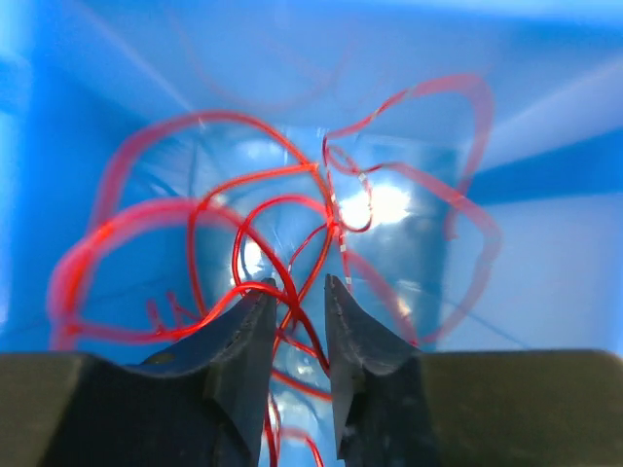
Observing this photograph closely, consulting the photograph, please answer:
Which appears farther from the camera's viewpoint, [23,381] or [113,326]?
[113,326]

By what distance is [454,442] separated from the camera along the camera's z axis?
0.031m

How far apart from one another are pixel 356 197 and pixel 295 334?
7.3cm

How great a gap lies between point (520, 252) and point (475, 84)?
2.27 inches

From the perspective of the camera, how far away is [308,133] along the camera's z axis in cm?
18.6

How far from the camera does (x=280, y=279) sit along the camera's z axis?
0.189m

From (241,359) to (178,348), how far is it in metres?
0.015

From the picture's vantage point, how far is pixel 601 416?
0.099 ft

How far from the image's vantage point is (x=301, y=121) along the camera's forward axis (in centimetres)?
17.7

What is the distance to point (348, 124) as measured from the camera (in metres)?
0.173

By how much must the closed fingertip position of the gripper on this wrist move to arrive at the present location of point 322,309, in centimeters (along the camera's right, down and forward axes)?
(1.0, 1.7, 4.1)

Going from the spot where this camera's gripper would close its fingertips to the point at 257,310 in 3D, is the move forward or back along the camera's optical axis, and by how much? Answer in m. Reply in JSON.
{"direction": "back", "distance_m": 0.037}

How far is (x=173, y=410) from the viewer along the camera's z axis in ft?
0.168

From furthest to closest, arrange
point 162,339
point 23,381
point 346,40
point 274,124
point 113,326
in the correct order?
point 274,124, point 162,339, point 113,326, point 346,40, point 23,381

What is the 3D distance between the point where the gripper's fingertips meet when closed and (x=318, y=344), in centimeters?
5.4

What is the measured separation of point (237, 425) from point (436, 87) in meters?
0.117

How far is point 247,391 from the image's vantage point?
0.324ft

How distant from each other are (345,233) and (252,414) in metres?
0.102

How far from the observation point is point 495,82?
119 millimetres

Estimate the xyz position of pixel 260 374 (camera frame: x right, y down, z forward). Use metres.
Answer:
(-0.017, 0.044, 0.122)

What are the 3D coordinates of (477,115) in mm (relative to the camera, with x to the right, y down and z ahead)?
(62, -45, 144)

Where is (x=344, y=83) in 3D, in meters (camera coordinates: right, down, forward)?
(0.011, -0.054, 0.134)

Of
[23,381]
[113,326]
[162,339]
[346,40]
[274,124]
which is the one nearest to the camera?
[23,381]

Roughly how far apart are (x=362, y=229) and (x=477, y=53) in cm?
9.8

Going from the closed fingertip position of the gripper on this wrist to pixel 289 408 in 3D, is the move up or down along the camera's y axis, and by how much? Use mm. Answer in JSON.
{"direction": "down", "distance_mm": 66}

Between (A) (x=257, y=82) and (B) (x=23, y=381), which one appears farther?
(A) (x=257, y=82)

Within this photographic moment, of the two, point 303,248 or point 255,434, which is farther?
point 303,248
